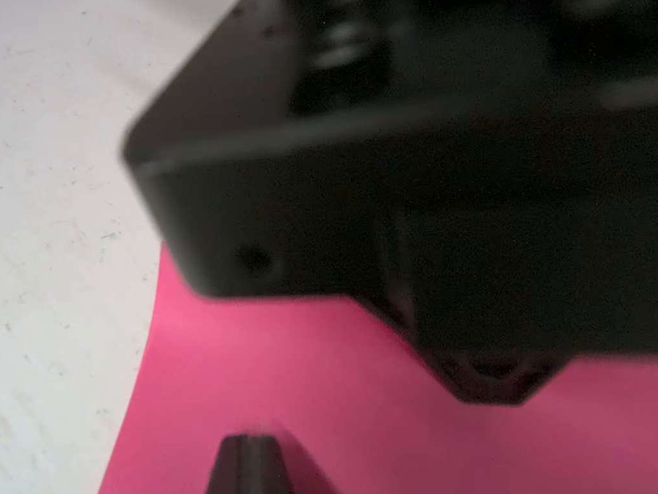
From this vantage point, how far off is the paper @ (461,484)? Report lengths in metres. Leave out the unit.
0.109

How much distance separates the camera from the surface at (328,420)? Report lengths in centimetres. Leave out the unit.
11.0

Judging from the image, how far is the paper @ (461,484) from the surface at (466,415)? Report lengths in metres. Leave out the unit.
0.015

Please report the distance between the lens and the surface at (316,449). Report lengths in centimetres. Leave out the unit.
10.6

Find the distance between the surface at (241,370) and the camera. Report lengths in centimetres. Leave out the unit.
11.3

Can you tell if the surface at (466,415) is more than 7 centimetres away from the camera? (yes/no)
yes

